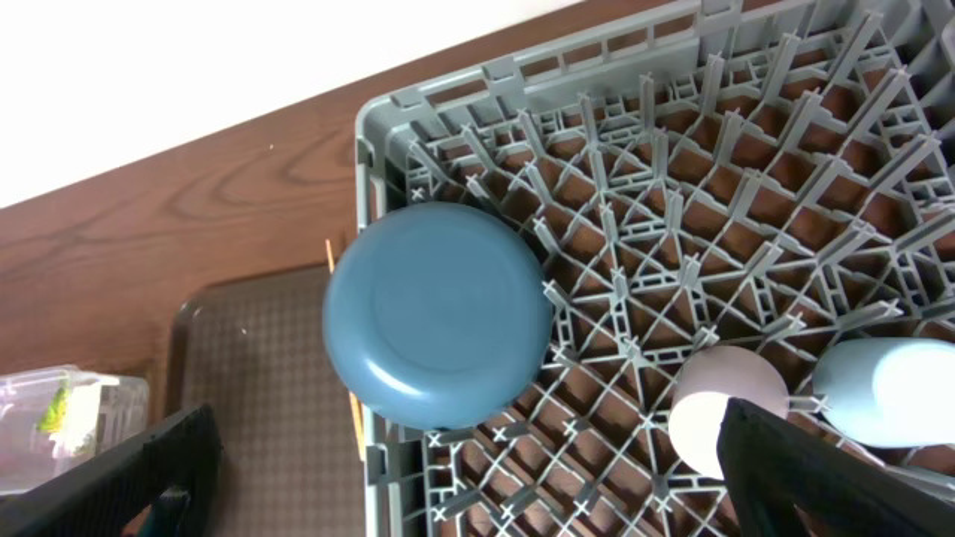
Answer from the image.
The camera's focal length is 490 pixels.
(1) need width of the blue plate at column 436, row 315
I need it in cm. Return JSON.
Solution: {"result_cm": 18.3}
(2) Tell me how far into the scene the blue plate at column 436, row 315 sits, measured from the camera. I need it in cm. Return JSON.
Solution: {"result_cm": 37.8}
